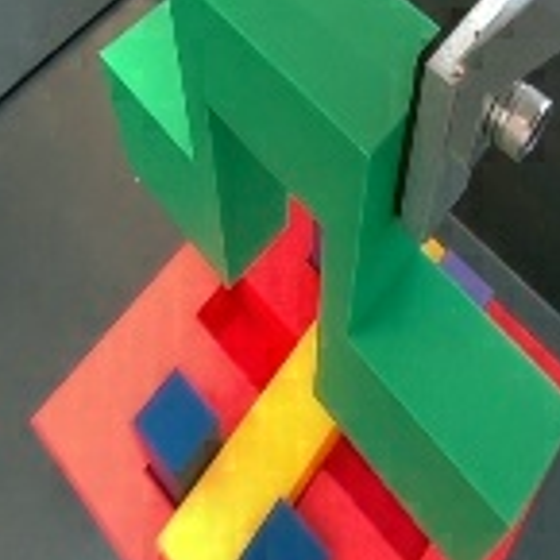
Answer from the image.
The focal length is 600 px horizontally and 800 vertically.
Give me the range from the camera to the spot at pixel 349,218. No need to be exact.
5 inches.

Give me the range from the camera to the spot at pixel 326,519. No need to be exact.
13 inches.

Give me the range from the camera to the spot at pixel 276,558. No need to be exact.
11 inches.

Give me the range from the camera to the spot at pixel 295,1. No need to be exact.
5 inches.

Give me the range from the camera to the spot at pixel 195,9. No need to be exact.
5 inches.

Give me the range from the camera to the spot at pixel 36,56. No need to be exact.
20 inches.

